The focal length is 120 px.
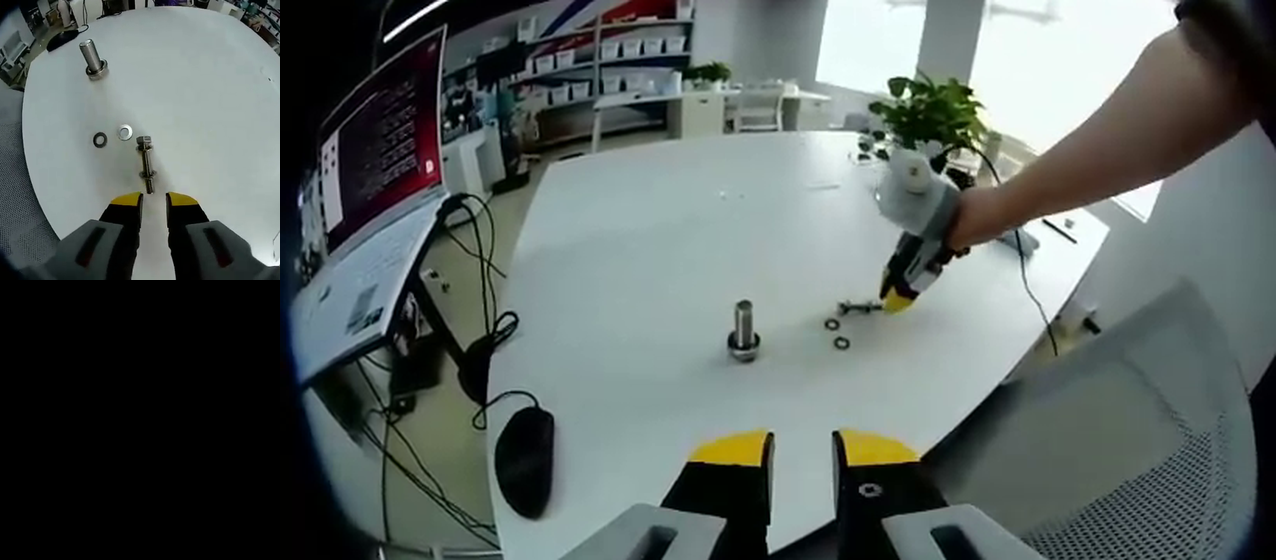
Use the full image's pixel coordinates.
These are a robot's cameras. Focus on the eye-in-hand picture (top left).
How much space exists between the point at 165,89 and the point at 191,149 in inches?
3.61

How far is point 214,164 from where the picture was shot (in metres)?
0.136

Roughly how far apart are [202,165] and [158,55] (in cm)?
19.7

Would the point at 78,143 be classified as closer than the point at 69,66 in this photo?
Yes

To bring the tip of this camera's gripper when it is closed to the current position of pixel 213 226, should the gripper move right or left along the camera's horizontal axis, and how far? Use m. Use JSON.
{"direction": "right", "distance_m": 0.022}

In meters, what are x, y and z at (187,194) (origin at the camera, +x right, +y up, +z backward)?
(0.058, -0.067, -0.131)

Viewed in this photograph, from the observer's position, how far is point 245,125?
14.5 cm

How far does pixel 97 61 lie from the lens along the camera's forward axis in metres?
0.139

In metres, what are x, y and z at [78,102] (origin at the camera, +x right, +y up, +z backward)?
(-0.097, 0.057, -0.168)

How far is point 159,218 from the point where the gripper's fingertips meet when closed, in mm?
45

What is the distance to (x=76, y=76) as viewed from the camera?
0.602ft

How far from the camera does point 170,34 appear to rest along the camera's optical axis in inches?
7.95

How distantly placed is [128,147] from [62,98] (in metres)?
0.148

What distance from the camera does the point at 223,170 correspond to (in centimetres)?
13.4

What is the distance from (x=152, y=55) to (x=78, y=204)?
0.267 meters

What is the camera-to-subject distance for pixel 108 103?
0.538 feet

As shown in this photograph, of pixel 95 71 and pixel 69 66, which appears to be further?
pixel 69 66

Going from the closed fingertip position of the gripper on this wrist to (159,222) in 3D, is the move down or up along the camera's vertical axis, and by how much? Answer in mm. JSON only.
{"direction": "down", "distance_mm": 49}

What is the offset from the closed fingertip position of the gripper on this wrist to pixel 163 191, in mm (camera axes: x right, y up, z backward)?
(8, -9, -6)

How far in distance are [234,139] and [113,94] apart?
0.193 metres

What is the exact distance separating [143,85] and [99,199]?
0.549 ft

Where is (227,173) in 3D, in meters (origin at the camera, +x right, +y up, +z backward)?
(0.118, -0.046, -0.132)

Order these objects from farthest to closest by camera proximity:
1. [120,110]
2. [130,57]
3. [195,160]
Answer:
[130,57] → [120,110] → [195,160]

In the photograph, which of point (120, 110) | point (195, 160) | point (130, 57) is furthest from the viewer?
point (130, 57)

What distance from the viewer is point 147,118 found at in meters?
0.155

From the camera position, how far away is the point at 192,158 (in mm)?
140

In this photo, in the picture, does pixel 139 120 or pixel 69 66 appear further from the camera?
pixel 69 66
